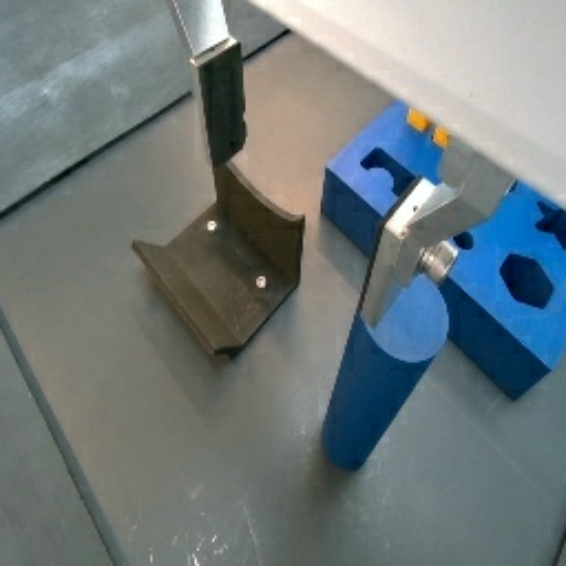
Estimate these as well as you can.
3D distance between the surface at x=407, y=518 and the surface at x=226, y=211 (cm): 27.0
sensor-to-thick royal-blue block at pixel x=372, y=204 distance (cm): 32.3
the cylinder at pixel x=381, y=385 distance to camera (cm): 16.6
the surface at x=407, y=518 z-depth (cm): 25.5
